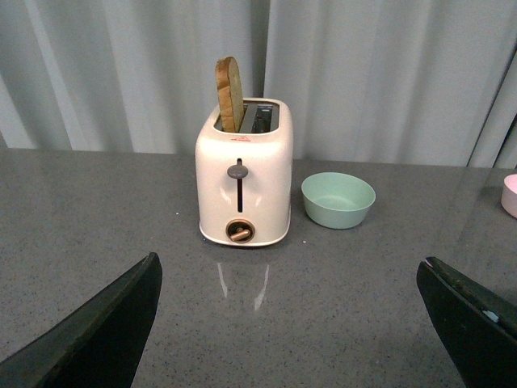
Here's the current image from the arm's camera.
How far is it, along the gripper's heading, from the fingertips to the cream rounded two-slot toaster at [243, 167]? Measured along the approach axis, the fingertips are short of the cream rounded two-slot toaster at [243, 167] by 265 millimetres.
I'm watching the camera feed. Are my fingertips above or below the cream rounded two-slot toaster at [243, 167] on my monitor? The fingertips appear below the cream rounded two-slot toaster at [243, 167] in the picture.
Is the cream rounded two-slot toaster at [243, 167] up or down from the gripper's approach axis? In the end effector's frame, the vertical direction toward the cream rounded two-slot toaster at [243, 167] is down.
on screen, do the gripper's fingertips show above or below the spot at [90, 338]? The gripper's fingertips appear above the spot at [90, 338] in the frame.
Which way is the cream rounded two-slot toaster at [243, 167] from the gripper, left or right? To line up with the cream rounded two-slot toaster at [243, 167], the gripper must shift left.
